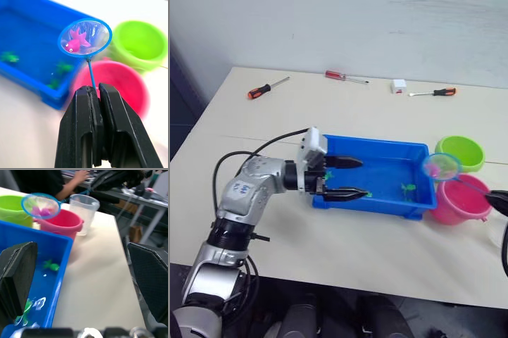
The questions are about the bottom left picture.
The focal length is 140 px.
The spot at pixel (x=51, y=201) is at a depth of 0.282 m.
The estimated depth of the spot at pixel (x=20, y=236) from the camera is 0.278 m.
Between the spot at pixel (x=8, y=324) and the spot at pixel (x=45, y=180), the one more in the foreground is the spot at pixel (x=8, y=324).
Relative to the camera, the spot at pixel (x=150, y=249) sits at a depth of 0.076 m.
